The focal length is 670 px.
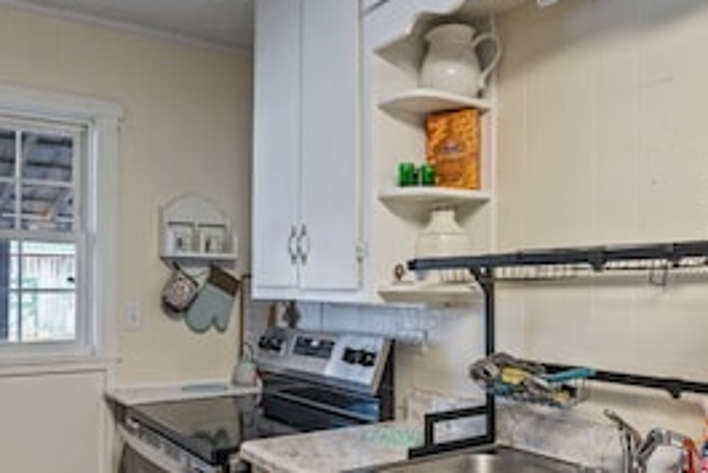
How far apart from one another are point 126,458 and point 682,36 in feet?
7.55

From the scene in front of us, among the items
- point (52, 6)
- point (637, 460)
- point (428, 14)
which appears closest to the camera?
point (637, 460)

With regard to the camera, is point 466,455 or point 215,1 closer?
point 466,455

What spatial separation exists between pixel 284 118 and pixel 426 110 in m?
0.56

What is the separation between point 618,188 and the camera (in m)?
1.69

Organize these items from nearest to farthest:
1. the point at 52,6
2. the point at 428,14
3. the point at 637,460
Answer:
1. the point at 637,460
2. the point at 428,14
3. the point at 52,6

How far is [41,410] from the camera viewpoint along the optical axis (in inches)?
99.0

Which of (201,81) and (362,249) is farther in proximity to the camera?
(201,81)

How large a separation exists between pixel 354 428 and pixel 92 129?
1690 mm

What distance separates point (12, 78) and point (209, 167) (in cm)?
88

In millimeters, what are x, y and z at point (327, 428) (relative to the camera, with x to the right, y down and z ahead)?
(-96, 619, 2090)

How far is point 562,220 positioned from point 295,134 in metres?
0.95

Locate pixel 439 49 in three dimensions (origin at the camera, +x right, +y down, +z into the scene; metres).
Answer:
(0.22, -0.52, 1.98)

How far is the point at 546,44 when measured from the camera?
189cm

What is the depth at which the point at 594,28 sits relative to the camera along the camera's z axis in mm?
1776

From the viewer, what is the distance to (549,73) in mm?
1874

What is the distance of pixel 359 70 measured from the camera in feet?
6.73

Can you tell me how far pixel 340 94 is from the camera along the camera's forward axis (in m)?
2.11

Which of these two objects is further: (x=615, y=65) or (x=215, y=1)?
(x=215, y=1)

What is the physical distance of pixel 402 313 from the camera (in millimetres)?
2242

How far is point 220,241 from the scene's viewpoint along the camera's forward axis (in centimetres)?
301

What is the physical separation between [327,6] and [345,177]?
0.56m

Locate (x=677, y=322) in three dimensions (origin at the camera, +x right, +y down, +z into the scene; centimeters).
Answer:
(70, 20, 154)
